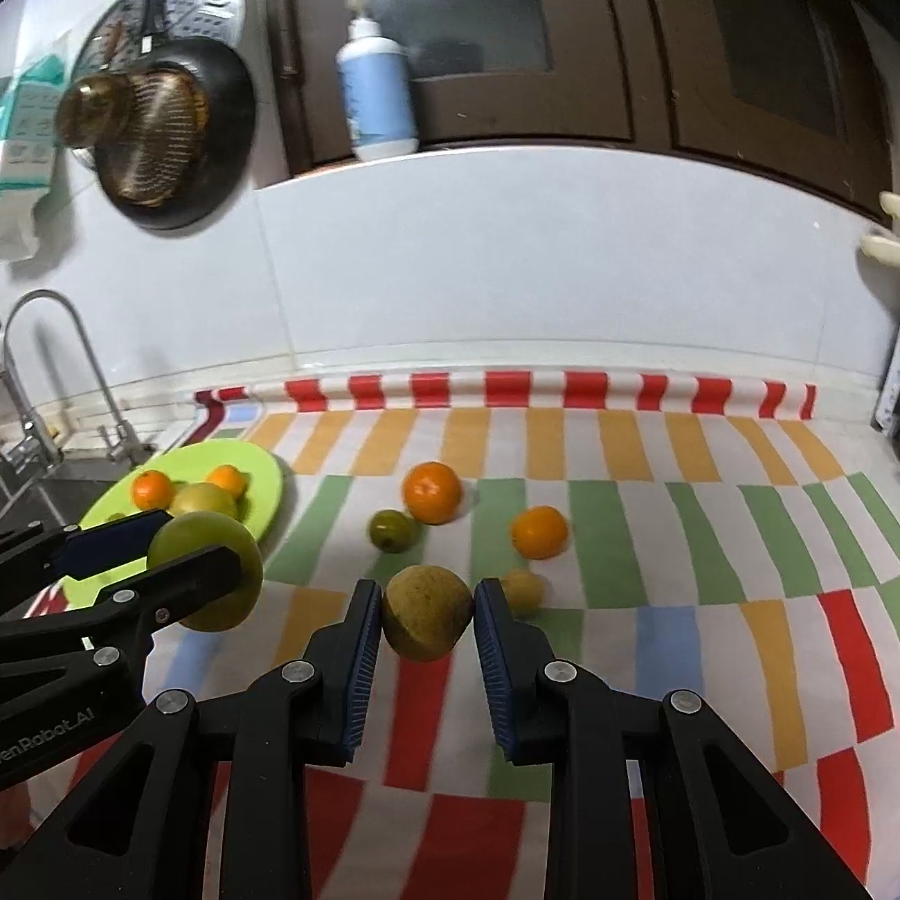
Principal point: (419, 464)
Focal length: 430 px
Query: Estimate the camera-relative 3D coordinates of the loose oranges. Units: centimetres. Axes: x forward, y left, z up.
Result: 27.6, -0.4, -1.0
